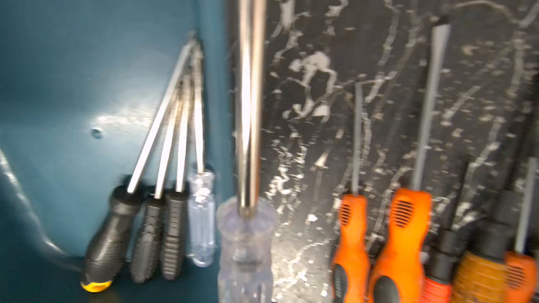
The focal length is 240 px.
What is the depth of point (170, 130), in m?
0.16
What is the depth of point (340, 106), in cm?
16.5
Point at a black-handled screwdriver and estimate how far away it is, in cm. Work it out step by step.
Position in the image: (146, 246)
Edge pixels: (140, 283), (179, 95)
Span in the image = √((179 − 140)² + (283 − 95)²) = 192 px
Physical span ≈ 13.3 cm
Depth = focal length × physical span ÷ span in the image = 240 × 13.3 ÷ 192 = 16.6 cm
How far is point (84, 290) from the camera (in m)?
0.18
